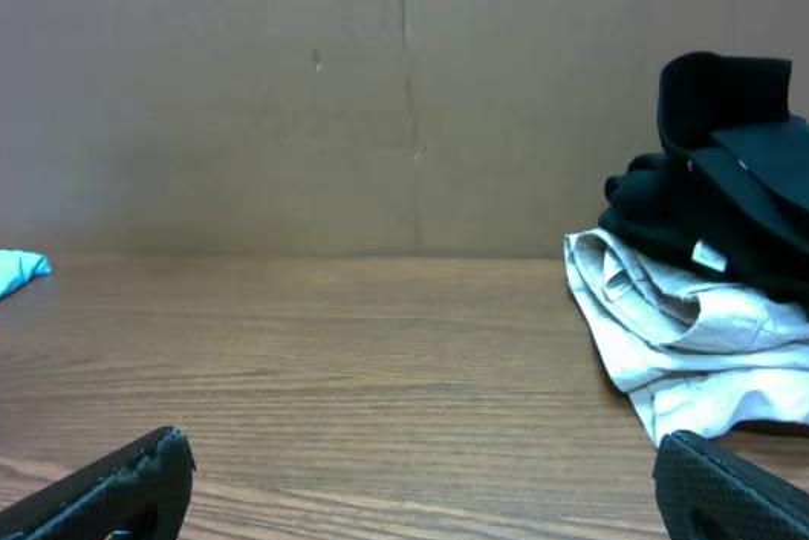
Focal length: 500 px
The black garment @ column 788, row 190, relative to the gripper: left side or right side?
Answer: Right, that's it.
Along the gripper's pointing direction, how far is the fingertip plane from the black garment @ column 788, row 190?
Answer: That'd be 228 mm.
